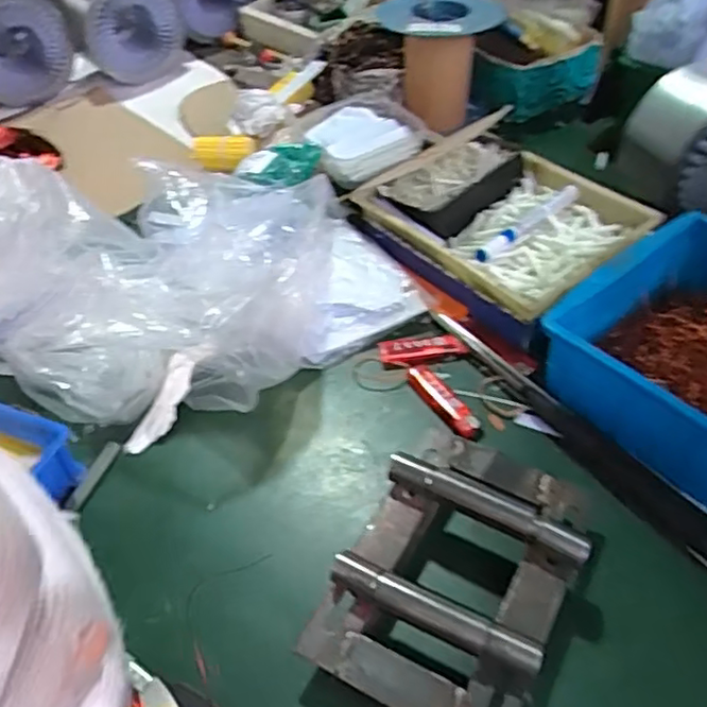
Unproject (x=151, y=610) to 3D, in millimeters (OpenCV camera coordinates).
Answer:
(-141, 180, 487)

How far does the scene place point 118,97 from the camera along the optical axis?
1138mm

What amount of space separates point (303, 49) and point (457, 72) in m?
0.301

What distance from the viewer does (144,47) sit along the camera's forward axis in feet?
3.752

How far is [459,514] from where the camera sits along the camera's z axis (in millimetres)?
518

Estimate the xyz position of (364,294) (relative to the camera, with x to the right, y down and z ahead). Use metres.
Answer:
(0.011, -0.057, 0.671)

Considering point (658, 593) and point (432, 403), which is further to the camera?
point (432, 403)

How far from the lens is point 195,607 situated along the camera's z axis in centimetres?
48.7

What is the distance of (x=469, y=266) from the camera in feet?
2.091

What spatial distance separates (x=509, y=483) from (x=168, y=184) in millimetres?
469

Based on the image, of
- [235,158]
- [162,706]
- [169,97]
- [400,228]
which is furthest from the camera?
[169,97]

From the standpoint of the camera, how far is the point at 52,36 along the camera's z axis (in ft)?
3.575

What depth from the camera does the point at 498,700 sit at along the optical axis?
40.2cm

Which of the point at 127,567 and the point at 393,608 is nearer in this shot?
the point at 393,608

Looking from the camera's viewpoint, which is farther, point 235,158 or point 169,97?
point 169,97

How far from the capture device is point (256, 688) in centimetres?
44.2

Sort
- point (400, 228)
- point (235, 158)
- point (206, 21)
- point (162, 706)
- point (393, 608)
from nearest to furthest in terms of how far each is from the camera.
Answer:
point (162, 706), point (393, 608), point (400, 228), point (235, 158), point (206, 21)

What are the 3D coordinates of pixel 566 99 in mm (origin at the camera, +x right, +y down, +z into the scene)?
(298, -356, 977)

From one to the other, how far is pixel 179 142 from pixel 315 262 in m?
0.440

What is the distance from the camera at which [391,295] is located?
672 millimetres

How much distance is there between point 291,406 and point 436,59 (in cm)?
57.7

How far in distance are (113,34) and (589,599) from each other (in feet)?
3.588

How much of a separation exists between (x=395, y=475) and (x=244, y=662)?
0.160 m
